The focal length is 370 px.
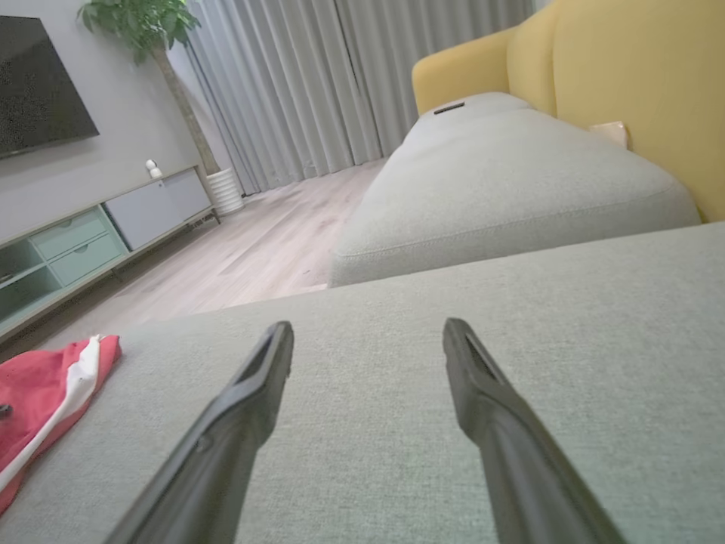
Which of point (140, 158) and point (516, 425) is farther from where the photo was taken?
point (140, 158)

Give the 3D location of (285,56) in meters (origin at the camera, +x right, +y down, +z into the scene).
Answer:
(-0.696, -1.935, 3.483)

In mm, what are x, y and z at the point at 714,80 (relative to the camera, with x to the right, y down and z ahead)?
(446, -244, 468)

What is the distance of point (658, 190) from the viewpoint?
507mm

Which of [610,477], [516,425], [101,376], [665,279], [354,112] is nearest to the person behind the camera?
[516,425]

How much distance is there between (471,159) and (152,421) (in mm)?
727

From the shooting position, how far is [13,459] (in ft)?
0.835

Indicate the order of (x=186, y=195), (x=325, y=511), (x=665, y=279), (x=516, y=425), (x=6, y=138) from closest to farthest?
(x=516, y=425) < (x=325, y=511) < (x=665, y=279) < (x=6, y=138) < (x=186, y=195)

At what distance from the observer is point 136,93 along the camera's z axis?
9.769 feet

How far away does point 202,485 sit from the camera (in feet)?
0.191

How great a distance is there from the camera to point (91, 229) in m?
2.080

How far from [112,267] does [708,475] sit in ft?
8.432

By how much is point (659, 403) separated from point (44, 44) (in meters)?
3.263

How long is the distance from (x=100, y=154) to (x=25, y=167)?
1.785ft

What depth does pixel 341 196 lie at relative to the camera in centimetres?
266.6

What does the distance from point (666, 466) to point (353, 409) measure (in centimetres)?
15.1

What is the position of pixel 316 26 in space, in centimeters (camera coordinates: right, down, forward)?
(-40.0, -211.6, 334.9)

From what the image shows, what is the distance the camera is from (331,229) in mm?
2015

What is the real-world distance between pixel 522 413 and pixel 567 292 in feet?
0.762

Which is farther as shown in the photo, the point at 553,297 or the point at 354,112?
the point at 354,112

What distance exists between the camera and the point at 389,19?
127.54 inches

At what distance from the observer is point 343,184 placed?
307.9 centimetres

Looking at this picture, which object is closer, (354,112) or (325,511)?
(325,511)
